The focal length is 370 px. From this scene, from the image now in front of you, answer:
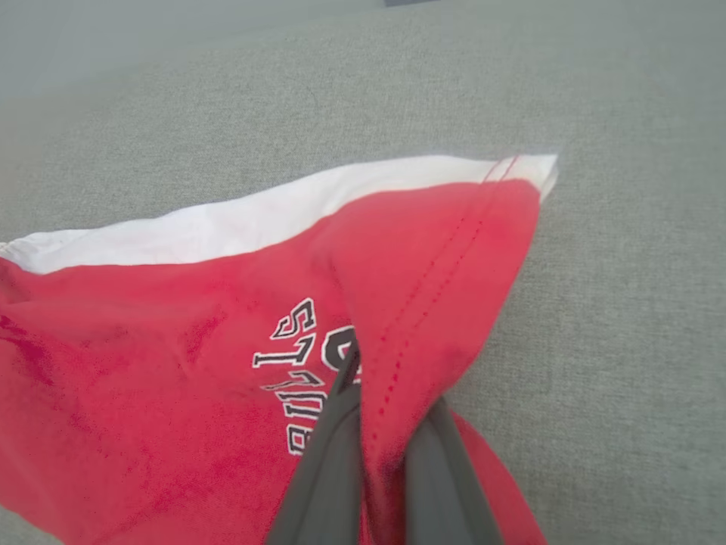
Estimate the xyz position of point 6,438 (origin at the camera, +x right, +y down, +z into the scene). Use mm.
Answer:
(-151, 71, 159)

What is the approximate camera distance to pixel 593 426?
131mm

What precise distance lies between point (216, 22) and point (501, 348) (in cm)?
68.5

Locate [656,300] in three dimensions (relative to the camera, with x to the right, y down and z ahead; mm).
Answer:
(115, 11, 140)

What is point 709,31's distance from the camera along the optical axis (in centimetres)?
18.3

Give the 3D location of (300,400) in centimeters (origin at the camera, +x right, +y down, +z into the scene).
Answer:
(-2.2, 4.5, 13.5)

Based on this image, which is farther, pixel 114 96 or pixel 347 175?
pixel 114 96

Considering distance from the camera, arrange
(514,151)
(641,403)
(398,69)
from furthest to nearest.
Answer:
(398,69)
(514,151)
(641,403)

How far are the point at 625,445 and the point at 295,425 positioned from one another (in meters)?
0.117

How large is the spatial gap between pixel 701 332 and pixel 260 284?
0.564 feet

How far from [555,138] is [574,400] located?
12.3cm

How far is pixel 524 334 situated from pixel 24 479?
21.4cm

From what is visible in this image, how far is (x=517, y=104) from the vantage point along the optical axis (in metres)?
0.195

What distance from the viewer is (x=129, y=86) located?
324 mm

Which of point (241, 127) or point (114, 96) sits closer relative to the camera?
point (241, 127)

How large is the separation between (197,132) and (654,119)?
26.9 cm

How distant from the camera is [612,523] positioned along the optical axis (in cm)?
12.0

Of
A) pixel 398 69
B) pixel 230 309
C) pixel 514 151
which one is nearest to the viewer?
pixel 230 309

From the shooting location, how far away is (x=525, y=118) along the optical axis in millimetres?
190

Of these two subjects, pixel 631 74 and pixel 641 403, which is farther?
pixel 631 74

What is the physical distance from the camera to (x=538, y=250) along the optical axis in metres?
0.160

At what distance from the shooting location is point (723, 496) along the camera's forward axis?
0.114m

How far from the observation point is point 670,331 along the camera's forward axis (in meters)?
0.135
